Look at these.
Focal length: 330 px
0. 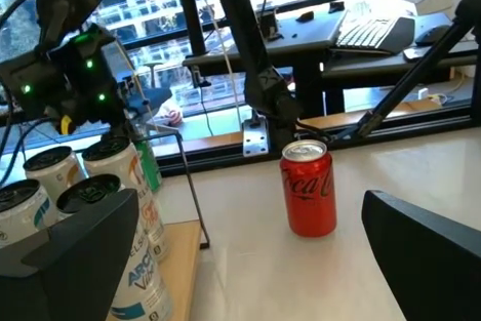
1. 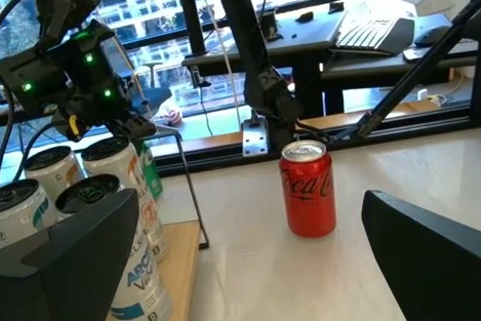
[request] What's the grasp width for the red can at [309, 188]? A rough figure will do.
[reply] Around 6 centimetres.
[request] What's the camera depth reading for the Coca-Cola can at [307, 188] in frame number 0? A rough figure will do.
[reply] Around 41 centimetres.
